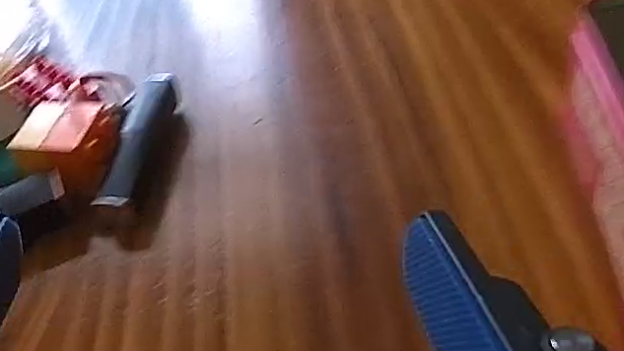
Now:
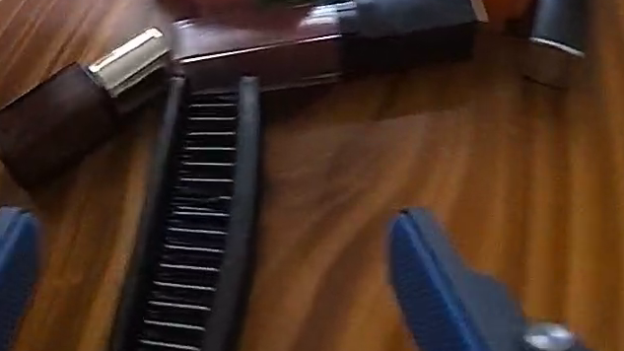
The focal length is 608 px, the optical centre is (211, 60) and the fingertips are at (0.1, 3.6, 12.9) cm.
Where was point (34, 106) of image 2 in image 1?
out of view
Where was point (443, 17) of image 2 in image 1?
[32, 201]
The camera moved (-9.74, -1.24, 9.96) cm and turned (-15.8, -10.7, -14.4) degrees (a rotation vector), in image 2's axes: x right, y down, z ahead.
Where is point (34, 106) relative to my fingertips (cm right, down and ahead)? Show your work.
In image 1: out of view, so can't triangulate
Depth ≈ 16.6 cm
Right of the camera ≈ -5.0 cm
Down from the camera ≈ 1.3 cm
Offset = (right, down, depth) - fingertips = (-5.0, 1.3, 16.6) - (0.1, 3.6, 12.9) = (-5.1, -2.3, 3.7) cm
Is that point where the fingertips would close? no
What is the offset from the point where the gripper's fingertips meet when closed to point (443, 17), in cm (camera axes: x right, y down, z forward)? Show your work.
In image 1: (32, 201)
Lens distortion: too large to triangulate
Depth ≈ 16.2 cm
Right of the camera ≈ 6.5 cm
Down from the camera ≈ -1.2 cm
Offset = (right, down, depth) - fingertips = (6.5, -1.2, 16.2) - (0.1, 3.6, 12.9) = (6.4, -4.8, 3.3) cm
Is that point where the fingertips would close? no
